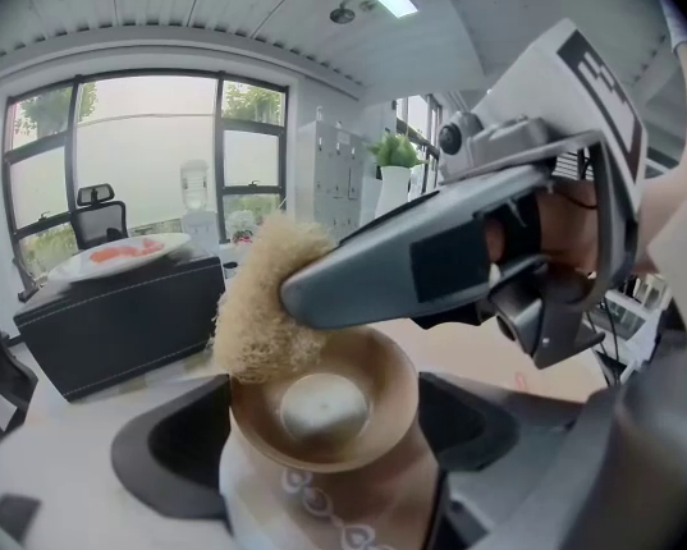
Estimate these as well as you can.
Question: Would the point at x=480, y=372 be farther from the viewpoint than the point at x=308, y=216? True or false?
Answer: false

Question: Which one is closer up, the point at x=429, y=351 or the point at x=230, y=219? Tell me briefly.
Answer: Closer: the point at x=429, y=351

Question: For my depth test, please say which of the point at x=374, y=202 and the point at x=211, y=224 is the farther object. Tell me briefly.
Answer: The point at x=374, y=202, I'd say.

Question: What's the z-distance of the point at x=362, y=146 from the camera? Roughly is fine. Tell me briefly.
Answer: 2.5 metres.

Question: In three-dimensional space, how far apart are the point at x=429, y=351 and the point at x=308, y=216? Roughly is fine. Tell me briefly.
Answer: Just about 2.3 metres.

